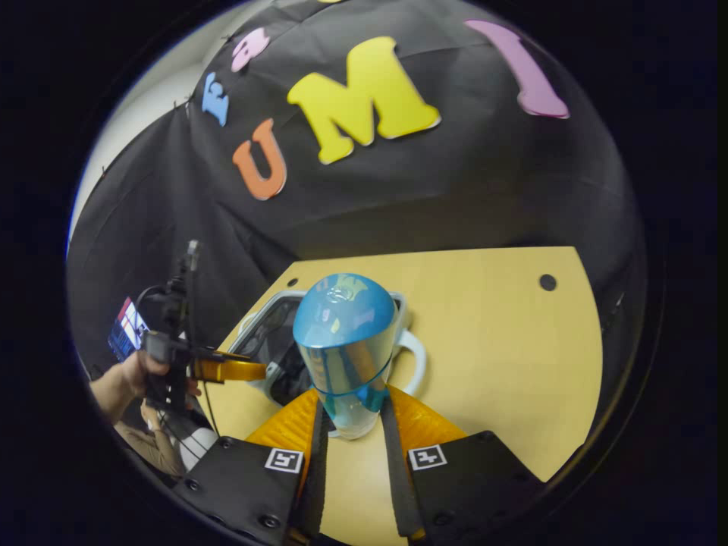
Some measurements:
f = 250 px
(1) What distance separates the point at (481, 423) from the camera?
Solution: The point at (481, 423) is at a depth of 28.6 cm.
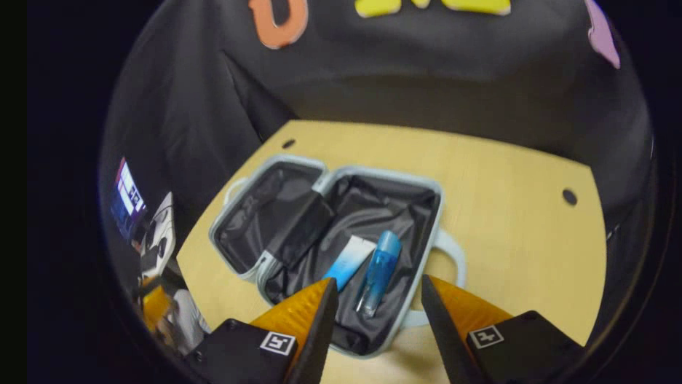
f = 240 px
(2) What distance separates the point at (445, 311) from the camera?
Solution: The point at (445, 311) is at a depth of 9.0 cm.
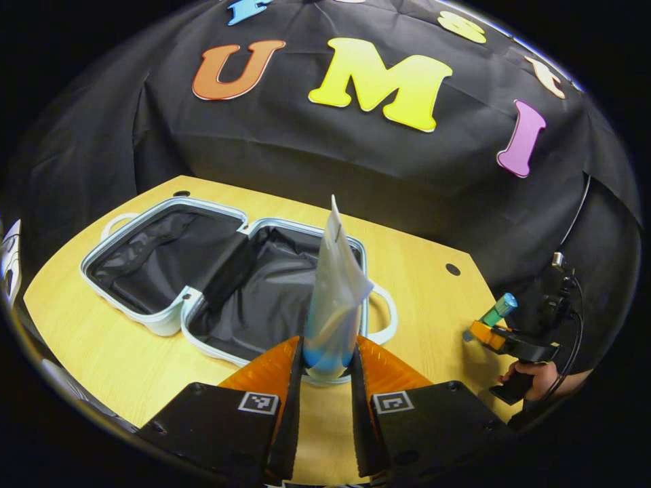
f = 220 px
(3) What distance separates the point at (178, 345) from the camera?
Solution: The point at (178, 345) is at a depth of 21.1 cm.
